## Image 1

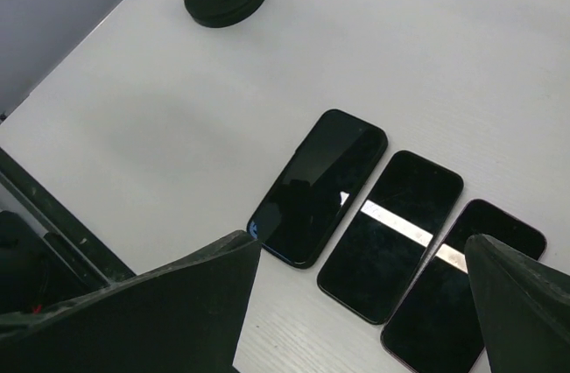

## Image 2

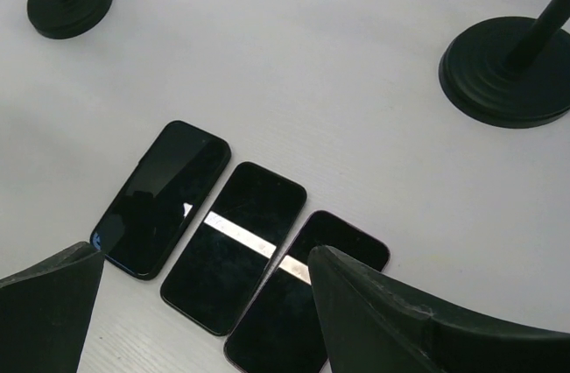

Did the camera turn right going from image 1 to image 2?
yes
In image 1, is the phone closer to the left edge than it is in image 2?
no
